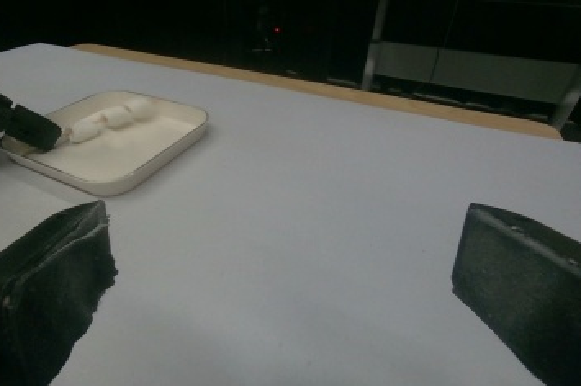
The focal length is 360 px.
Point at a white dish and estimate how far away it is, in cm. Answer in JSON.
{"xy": [107, 164], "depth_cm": 31.2}
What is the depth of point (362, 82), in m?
1.70
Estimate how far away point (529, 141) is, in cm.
34.7
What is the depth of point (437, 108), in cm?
44.8
